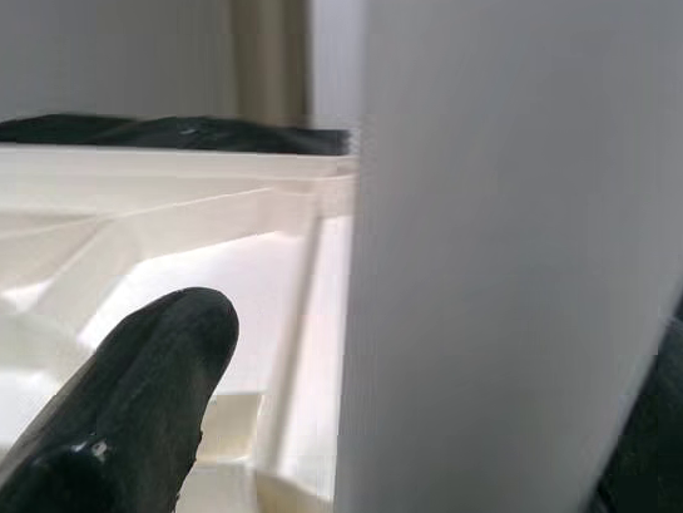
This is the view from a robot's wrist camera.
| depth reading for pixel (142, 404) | 6.4 centimeters. |
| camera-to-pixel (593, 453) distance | 6.4 centimeters. |
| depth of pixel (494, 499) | 6.3 centimeters. |
